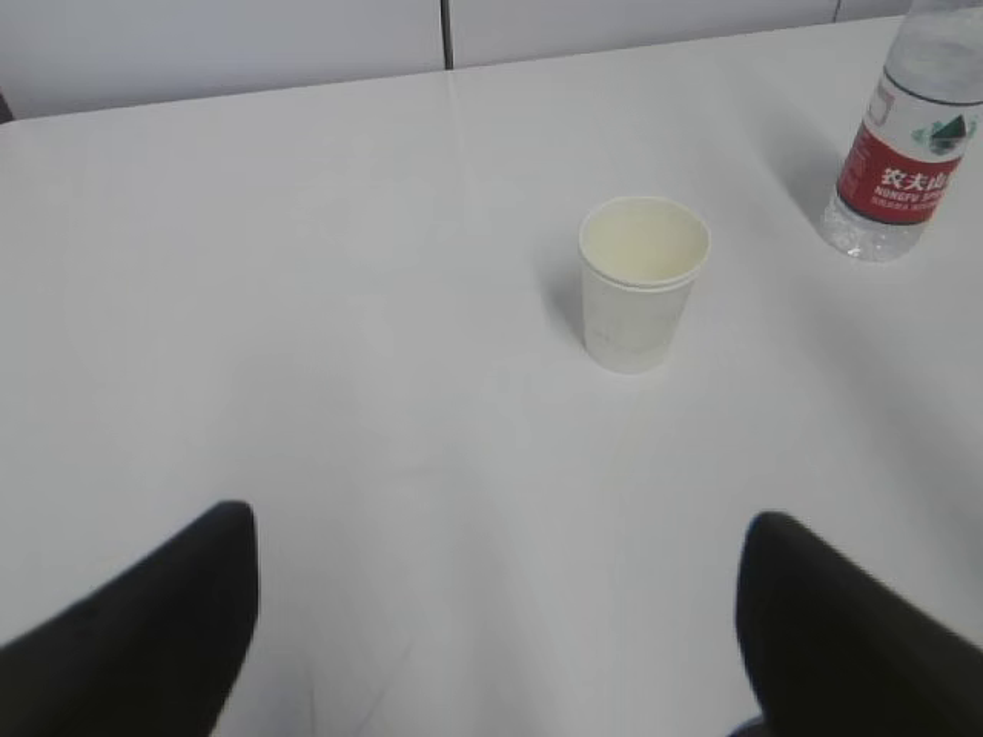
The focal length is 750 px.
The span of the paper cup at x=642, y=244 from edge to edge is 56 millimeters.
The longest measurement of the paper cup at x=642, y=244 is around 100 millimeters.
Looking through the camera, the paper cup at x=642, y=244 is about 444 millimeters away.
